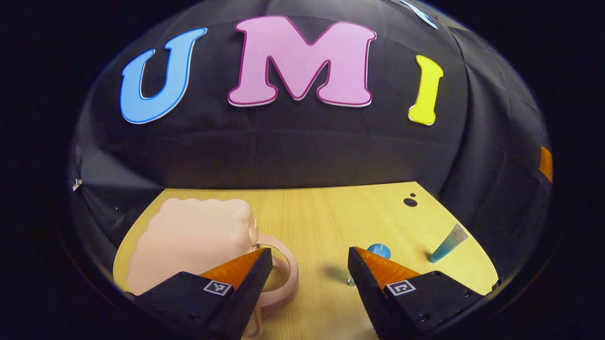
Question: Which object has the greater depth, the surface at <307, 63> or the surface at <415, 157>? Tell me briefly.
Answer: That's the surface at <415, 157>.

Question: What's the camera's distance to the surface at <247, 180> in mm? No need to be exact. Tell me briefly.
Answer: I'd estimate 515mm.

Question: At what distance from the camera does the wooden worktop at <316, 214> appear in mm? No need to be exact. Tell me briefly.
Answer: Roughly 439mm from the viewpoint.

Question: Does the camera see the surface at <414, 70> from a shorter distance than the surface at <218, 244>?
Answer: No

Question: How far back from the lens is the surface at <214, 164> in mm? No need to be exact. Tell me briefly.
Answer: Close to 464mm.

